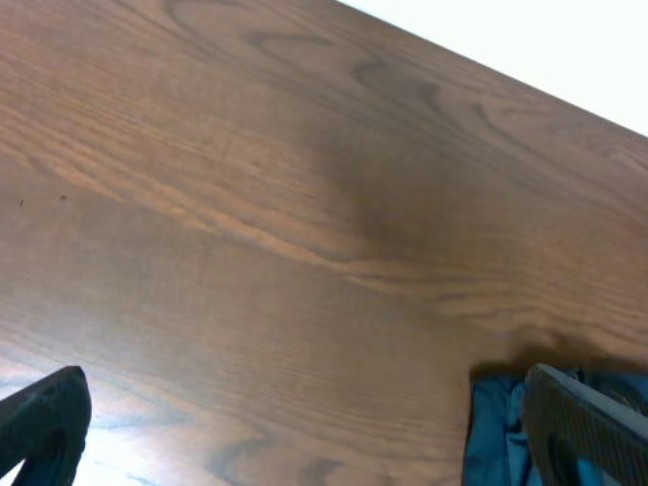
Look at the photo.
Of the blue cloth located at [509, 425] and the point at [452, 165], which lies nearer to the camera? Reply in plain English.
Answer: Weighing the blue cloth located at [509, 425] against the point at [452, 165] for camera distance, the nearer is the blue cloth located at [509, 425].
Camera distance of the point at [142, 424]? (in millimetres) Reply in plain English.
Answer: From where the picture was taken, the point at [142, 424] is about 401 mm away.
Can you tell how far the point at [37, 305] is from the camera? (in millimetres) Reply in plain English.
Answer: Looking through the camera, the point at [37, 305] is about 400 mm away.
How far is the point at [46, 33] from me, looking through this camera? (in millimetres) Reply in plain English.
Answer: From the lens, the point at [46, 33] is about 461 mm away.
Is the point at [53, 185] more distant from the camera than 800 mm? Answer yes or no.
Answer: No.
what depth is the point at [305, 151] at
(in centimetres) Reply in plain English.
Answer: The point at [305, 151] has a depth from the camera of 51.0 cm.
